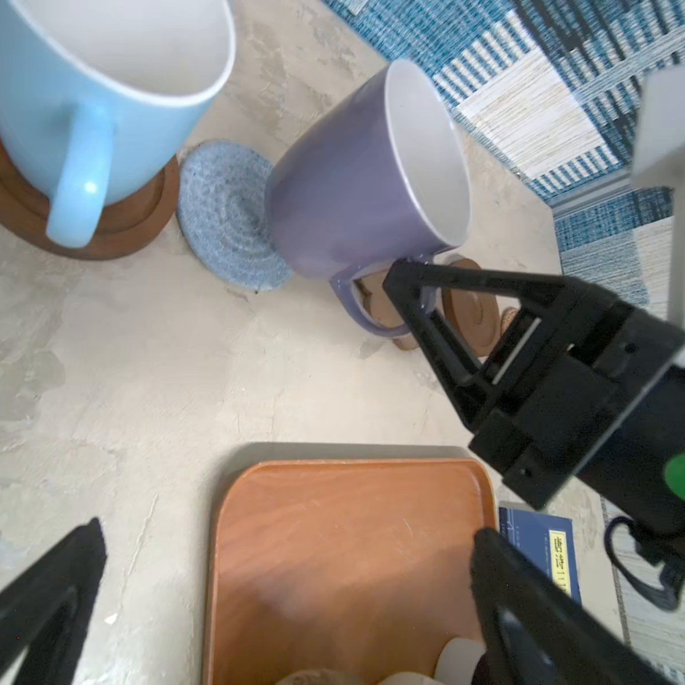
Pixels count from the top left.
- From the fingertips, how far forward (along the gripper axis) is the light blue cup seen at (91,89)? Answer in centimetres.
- ~7.3 centimetres.
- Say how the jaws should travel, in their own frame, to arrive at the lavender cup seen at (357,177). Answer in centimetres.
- Right by 3.5 centimetres, then up by 6.8 centimetres, then forward by 12.1 centimetres.
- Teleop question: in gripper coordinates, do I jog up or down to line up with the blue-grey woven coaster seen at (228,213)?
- Up.
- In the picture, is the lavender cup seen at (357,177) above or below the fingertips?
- Above.
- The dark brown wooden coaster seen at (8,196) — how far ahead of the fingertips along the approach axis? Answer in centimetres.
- ~13.1 centimetres.
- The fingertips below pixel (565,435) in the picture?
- Yes.
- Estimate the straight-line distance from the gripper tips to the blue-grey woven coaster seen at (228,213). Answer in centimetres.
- ~21.5 centimetres.
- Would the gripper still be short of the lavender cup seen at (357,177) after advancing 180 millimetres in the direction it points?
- No.
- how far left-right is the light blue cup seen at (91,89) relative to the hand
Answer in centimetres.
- Left by 5.7 centimetres.
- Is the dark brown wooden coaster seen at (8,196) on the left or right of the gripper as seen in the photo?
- Left.
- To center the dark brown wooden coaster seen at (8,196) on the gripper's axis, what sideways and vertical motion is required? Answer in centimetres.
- Left by 13.0 centimetres, then up by 5.9 centimetres.
